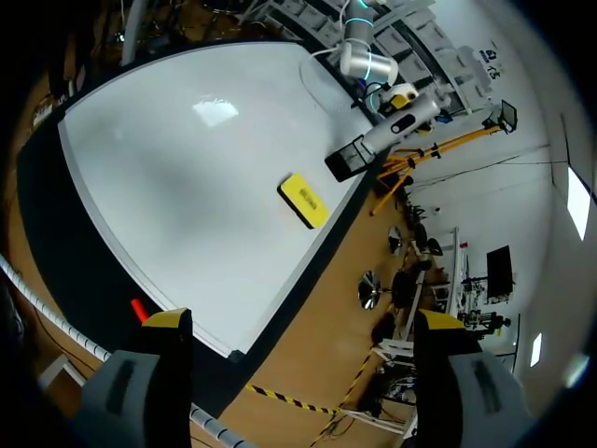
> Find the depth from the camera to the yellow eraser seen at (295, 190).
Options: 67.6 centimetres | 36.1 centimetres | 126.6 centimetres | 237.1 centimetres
36.1 centimetres
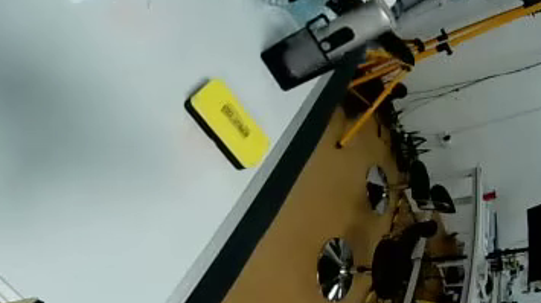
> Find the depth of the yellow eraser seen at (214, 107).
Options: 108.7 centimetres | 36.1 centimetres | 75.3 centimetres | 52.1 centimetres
36.1 centimetres
